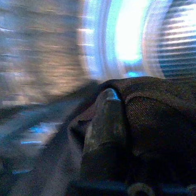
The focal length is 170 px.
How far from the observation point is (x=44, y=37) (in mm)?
373

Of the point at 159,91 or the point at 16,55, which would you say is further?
the point at 16,55

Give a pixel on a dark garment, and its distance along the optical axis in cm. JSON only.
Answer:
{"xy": [164, 122], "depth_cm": 7.1}

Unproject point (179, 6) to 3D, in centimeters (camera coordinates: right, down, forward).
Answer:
(18.1, -20.2, 36.1)

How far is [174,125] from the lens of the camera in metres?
0.07

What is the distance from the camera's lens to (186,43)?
1.232 feet

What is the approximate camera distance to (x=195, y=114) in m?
0.07

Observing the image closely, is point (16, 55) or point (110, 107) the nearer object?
point (110, 107)

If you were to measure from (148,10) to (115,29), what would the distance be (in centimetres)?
8.7

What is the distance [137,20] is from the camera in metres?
0.40

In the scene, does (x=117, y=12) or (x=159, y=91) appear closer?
(x=159, y=91)

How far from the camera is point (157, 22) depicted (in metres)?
0.39

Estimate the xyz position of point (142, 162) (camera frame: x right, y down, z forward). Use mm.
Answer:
(17, 25, 63)

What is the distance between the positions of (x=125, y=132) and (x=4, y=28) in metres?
0.38

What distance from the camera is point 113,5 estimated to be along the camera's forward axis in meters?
0.39

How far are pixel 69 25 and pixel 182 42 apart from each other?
26.7 centimetres

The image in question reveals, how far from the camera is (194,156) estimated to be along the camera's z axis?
68 millimetres

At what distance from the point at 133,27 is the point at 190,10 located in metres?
0.12
